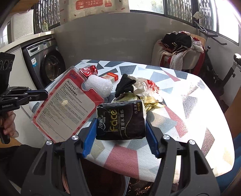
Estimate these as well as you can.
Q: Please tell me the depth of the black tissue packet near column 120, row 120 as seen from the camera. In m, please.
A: It's roughly 0.108 m from the lens.
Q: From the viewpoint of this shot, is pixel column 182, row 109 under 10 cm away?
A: No.
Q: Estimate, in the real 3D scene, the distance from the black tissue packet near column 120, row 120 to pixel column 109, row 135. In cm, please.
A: approx 2.3 cm
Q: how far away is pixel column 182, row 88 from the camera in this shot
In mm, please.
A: 354 mm.
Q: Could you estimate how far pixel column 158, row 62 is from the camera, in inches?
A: 42.5 in or so.
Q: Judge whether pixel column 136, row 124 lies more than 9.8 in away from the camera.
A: No.
